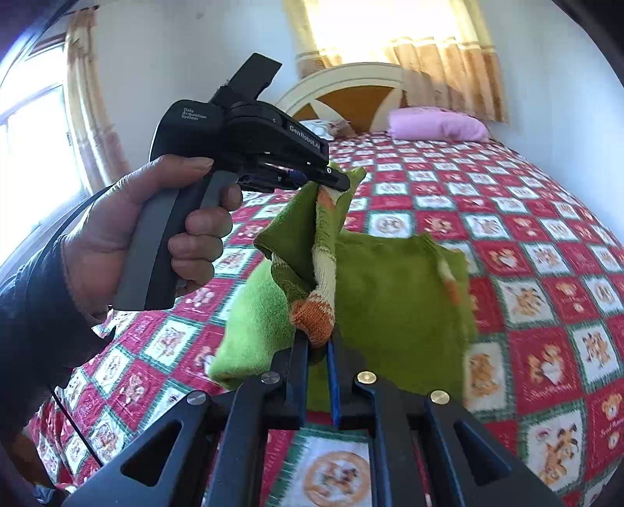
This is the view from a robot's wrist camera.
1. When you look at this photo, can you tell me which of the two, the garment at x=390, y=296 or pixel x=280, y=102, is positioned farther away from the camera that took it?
pixel x=280, y=102
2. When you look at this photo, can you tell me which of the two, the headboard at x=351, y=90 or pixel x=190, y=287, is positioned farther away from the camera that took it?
the headboard at x=351, y=90
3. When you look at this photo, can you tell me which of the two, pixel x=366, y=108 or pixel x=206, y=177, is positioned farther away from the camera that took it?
pixel x=366, y=108
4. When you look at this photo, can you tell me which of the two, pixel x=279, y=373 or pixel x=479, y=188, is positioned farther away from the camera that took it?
pixel x=479, y=188
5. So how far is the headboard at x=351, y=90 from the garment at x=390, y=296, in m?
1.65 metres
